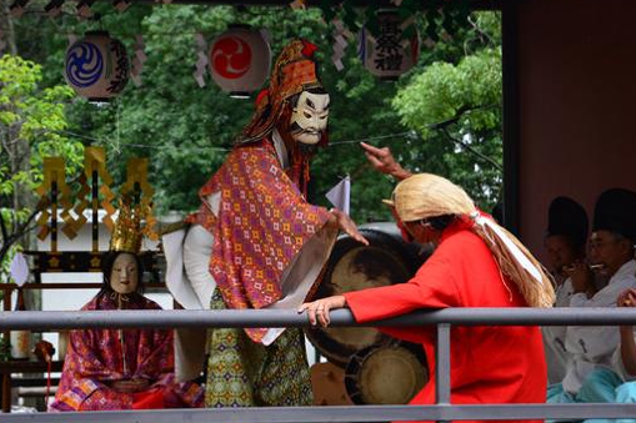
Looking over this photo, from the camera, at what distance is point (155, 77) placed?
28858mm

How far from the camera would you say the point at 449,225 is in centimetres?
798

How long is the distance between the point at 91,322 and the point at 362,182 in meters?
22.0

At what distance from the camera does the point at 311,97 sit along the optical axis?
361 inches

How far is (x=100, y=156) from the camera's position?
15401 mm

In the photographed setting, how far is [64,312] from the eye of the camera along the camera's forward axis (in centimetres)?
666

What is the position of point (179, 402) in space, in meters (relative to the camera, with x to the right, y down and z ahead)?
(-0.76, 1.05, 12.09)

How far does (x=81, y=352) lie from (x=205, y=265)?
275 centimetres

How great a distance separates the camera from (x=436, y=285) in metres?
7.43

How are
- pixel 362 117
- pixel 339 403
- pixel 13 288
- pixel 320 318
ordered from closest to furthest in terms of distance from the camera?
1. pixel 320 318
2. pixel 339 403
3. pixel 13 288
4. pixel 362 117

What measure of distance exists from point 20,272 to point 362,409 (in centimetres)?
764

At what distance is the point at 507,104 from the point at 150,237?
281cm

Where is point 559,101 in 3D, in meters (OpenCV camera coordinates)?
(1.51, -0.69, 13.76)

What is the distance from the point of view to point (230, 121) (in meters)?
28.9

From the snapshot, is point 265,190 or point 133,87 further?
point 133,87

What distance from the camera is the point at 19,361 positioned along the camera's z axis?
47.2 feet

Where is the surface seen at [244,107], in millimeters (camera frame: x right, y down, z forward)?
(-965, -1358, 28823)

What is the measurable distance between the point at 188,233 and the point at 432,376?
78.2 inches

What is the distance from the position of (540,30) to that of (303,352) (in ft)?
17.4

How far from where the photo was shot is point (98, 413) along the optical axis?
6694 mm

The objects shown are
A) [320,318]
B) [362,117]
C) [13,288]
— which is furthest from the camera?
[362,117]

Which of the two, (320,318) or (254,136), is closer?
(320,318)

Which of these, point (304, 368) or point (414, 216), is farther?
point (304, 368)
